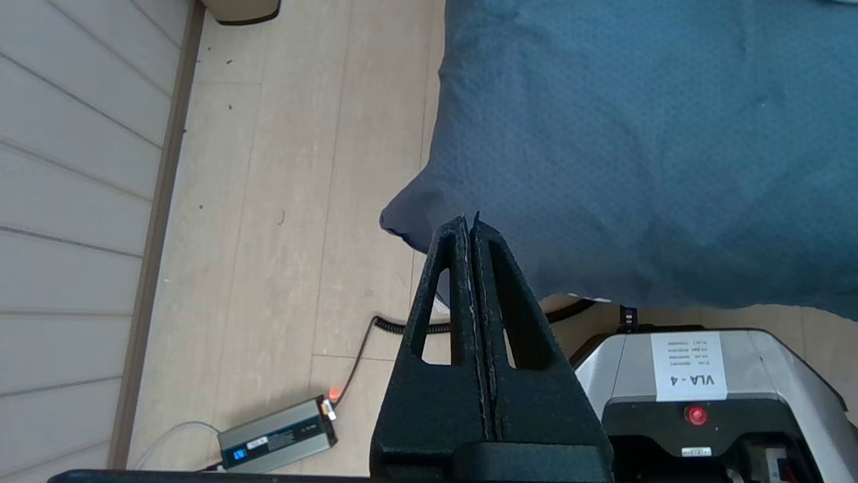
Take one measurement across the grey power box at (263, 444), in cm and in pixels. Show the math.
Actual size ~ 23.8 cm
Edges: (222, 460), (334, 418)
Apparent size = sqrt((334 - 222)**2 + (460 - 418)**2) = 120 px
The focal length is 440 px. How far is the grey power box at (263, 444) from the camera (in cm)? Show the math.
Depth = focal length * actual size / apparent size = 440 * 23.8 / 120 = 87.3 cm
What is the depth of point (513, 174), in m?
0.380
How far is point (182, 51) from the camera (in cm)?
97.1
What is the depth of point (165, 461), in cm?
89.7
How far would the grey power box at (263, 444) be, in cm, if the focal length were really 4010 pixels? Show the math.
Depth = focal length * actual size / apparent size = 4010 * 23.8 / 120 = 795.3 cm
